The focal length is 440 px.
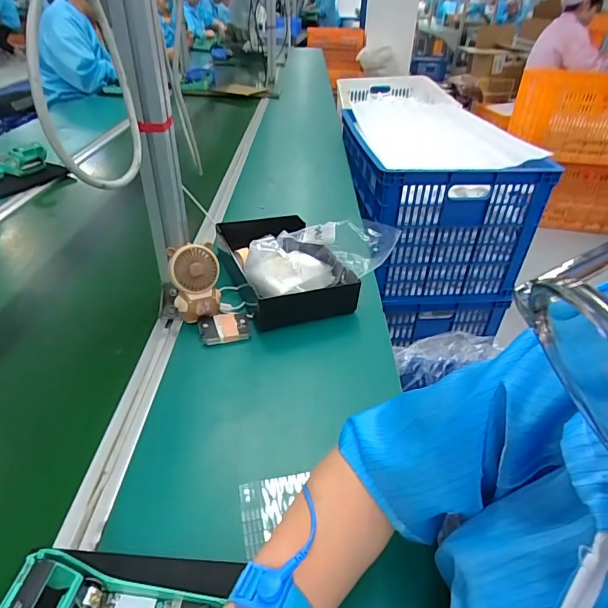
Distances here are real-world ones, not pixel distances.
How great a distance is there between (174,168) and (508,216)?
3.108 feet

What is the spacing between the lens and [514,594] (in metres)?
0.212

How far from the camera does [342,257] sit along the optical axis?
0.713 meters

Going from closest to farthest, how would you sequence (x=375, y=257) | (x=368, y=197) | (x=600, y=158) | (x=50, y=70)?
(x=375, y=257) < (x=368, y=197) < (x=50, y=70) < (x=600, y=158)

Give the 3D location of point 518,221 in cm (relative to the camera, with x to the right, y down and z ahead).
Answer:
(58.5, -22.5, 119.4)

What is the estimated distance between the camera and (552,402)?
225 millimetres

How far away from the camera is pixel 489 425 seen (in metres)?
0.265

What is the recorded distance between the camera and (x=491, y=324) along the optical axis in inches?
53.09

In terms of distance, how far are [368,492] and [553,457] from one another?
141 millimetres

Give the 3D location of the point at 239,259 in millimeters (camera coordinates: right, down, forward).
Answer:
(-106, -73, 720)

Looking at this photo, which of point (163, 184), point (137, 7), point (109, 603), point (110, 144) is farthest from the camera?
point (110, 144)

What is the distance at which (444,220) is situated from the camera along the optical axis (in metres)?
1.177

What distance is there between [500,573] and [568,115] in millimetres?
2696

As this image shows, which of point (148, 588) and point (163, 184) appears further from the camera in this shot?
point (163, 184)

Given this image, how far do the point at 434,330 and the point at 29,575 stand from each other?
1.232 meters

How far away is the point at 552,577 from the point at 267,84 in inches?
87.79

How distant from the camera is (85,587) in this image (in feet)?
1.046

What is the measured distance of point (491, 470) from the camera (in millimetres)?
272

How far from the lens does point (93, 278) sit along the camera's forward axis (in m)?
0.947

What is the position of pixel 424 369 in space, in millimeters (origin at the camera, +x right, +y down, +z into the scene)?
(221, 120, 802)

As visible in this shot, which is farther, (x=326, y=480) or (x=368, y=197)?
(x=368, y=197)

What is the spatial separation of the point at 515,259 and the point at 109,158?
3.724 ft
